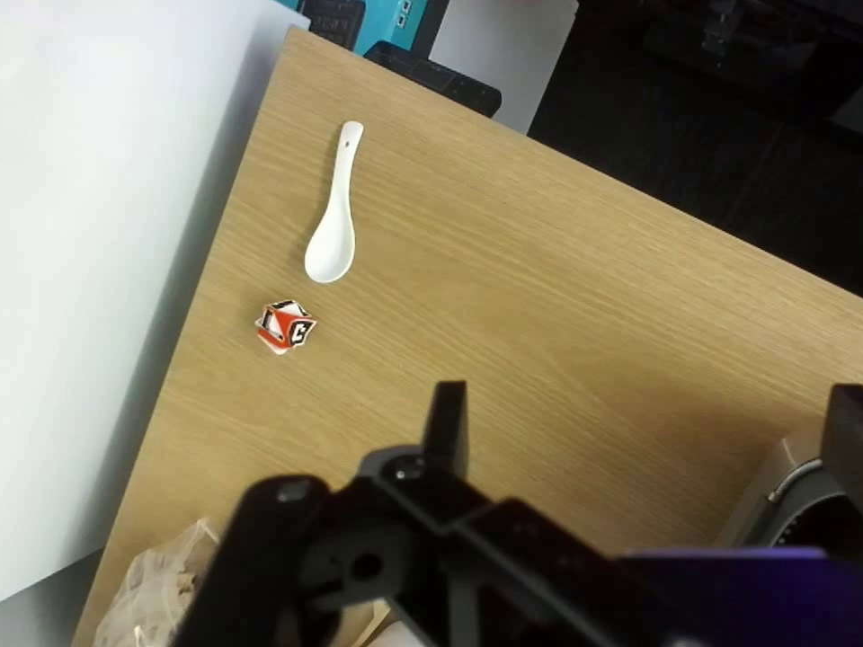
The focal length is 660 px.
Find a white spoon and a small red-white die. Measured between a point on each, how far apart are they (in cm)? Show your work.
White spoon: pixel (335, 225), depth ≈ 57.0 cm
Small red-white die: pixel (285, 327), depth ≈ 58.3 cm
Gap in the image plane ≈ 10.1 cm
Depth gap = 58.3 − 57.0 = 1.3 cm
Straight-line distance = √(gap in the image plane² + depth gap²) = √(10.1² + 1.3²) = 10.2 cm
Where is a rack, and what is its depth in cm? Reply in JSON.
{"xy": [800, 491], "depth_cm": 37.2}
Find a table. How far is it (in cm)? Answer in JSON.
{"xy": [582, 296], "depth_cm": 53.5}
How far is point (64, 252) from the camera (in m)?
0.58
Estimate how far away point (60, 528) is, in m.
0.74
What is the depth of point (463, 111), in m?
0.55
